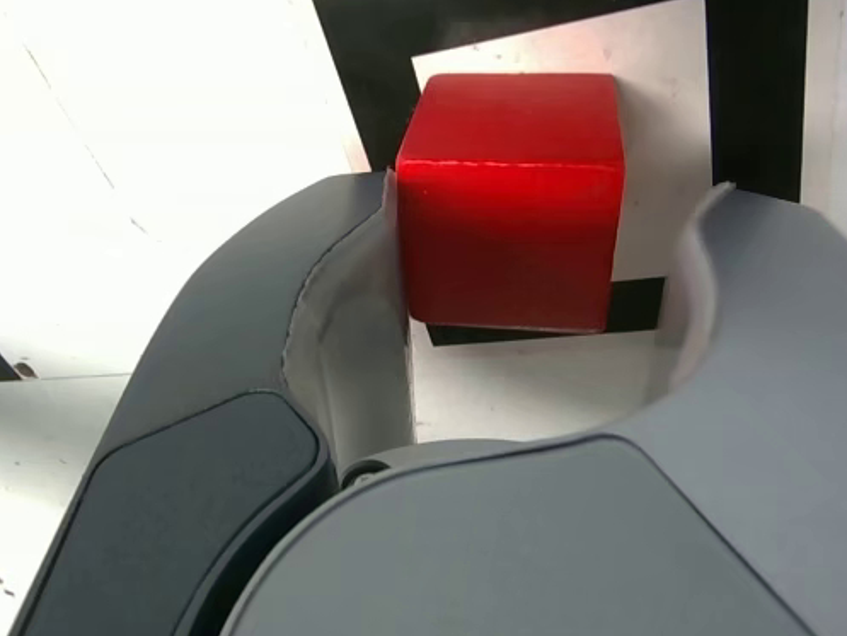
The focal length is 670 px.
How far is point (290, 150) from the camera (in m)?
0.172
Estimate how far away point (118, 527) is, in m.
0.064
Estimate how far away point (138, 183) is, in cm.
18.8
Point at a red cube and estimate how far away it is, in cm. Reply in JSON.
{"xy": [510, 171], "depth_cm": 11.7}
